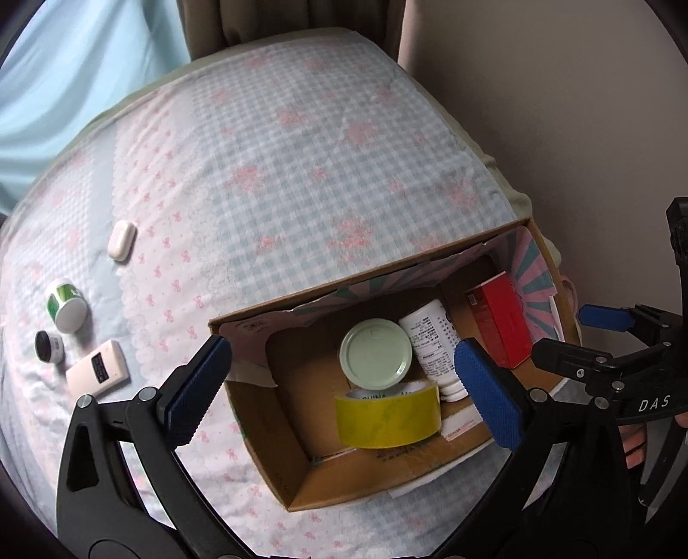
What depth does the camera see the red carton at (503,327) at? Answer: Around 24.4 centimeters
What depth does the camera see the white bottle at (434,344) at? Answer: Around 23.5 centimeters
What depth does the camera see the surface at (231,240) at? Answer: Around 29.8 centimeters
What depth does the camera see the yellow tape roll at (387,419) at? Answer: Around 17.5 centimeters
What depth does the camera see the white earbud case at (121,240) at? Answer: Around 27.5 centimeters
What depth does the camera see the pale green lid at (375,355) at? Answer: Around 23.5 centimeters
